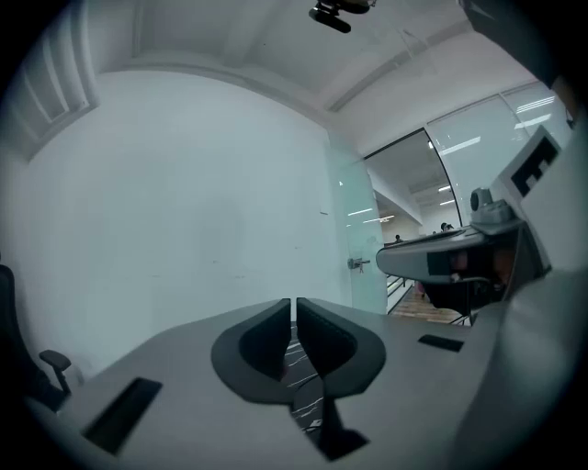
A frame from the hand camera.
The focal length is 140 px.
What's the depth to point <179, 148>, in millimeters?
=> 583 mm
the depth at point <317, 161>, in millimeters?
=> 1204 mm
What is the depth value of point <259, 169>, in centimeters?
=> 85.5 cm
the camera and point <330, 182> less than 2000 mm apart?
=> Yes
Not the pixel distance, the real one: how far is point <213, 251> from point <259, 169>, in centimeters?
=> 58.8 cm
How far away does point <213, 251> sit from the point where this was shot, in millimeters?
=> 626 mm
